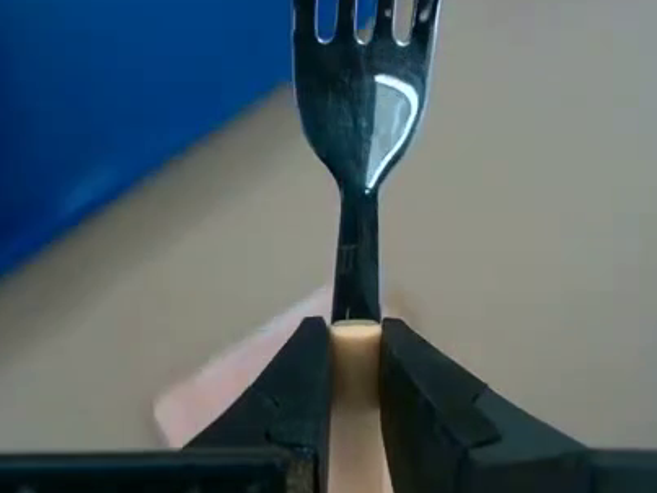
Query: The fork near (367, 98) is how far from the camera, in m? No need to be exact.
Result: 0.10 meters.
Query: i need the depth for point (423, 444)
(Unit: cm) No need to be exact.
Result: 8 centimeters.
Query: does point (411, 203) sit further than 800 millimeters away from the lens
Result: Nope.
